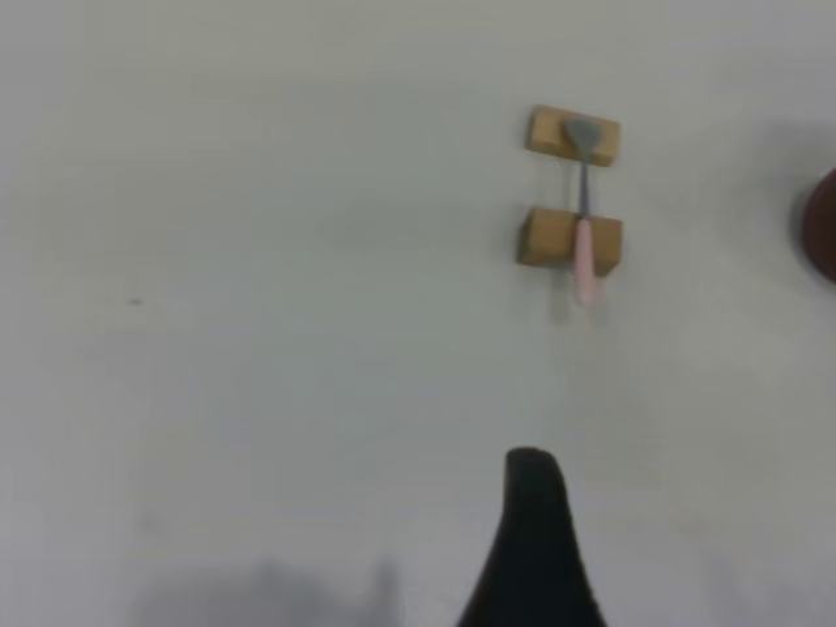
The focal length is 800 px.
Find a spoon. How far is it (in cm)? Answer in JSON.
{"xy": [584, 133], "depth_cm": 56.6}
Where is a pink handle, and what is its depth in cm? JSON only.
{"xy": [584, 260], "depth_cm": 50.3}
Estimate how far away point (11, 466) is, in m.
0.459
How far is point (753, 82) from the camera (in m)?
0.616
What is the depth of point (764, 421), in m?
0.523
